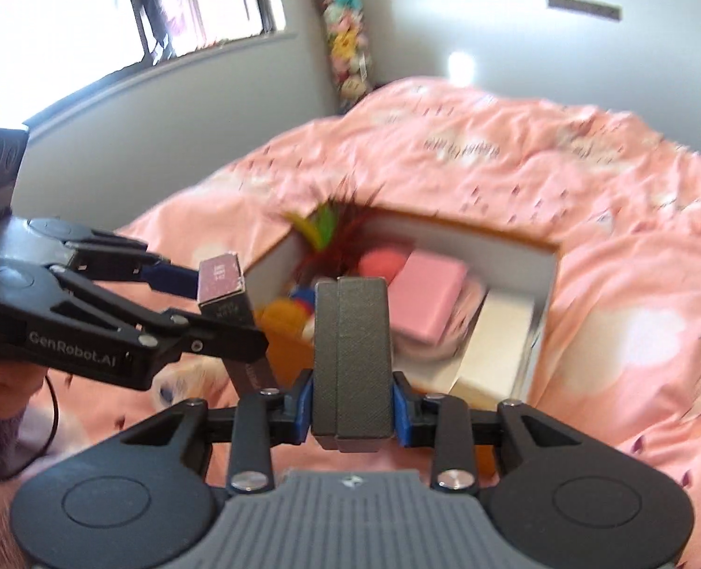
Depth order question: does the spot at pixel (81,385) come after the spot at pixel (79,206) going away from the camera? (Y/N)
N

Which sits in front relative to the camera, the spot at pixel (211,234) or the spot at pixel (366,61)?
spot at pixel (211,234)

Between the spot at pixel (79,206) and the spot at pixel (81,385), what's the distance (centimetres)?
135.1

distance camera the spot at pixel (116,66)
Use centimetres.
115.0

